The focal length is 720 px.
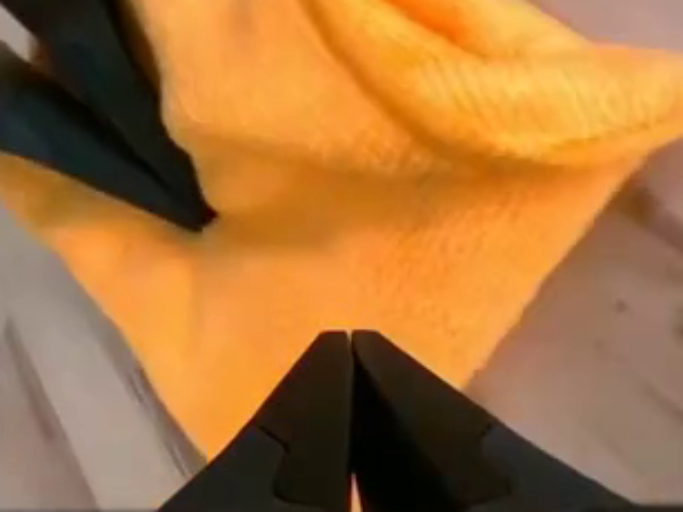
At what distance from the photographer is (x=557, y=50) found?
4.89 inches

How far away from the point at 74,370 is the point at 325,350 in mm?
155

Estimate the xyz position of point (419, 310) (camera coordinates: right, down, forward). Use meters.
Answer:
(0.014, 0.010, 0.135)

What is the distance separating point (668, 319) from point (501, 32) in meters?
0.056

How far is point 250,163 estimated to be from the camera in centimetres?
13.9

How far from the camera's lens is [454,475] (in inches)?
2.53

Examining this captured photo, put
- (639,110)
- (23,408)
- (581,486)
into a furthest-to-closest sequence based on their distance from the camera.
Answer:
(23,408), (639,110), (581,486)

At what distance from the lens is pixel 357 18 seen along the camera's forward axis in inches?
5.04

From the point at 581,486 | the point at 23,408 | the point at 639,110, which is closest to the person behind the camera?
the point at 581,486

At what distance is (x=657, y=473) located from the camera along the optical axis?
0.124 meters

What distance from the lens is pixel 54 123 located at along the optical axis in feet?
0.482

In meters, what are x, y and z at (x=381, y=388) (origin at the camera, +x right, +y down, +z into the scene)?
(0.004, 0.015, 0.083)

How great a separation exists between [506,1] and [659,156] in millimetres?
38

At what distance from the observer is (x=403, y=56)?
0.126 metres

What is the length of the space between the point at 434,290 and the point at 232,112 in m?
0.050

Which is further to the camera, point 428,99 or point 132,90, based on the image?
point 132,90

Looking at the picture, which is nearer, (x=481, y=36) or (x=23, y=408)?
(x=481, y=36)

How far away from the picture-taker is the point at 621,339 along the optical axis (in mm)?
126

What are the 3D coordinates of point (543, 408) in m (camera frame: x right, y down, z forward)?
(0.037, 0.028, 0.135)

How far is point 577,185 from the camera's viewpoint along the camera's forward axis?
0.123m

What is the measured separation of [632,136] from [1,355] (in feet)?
0.735

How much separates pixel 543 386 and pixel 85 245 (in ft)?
0.361

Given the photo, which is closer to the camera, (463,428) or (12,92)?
(463,428)
